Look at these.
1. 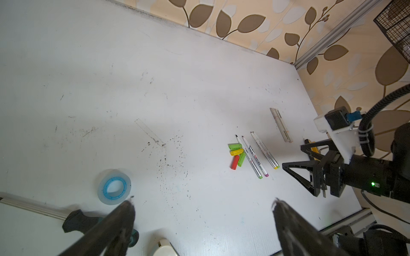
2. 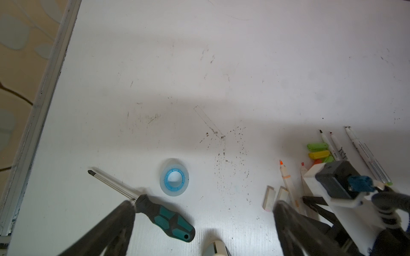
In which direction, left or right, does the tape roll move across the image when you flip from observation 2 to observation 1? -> Left.
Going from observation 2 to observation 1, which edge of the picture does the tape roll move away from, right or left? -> Right.
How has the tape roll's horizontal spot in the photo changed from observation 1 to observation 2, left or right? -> Right.
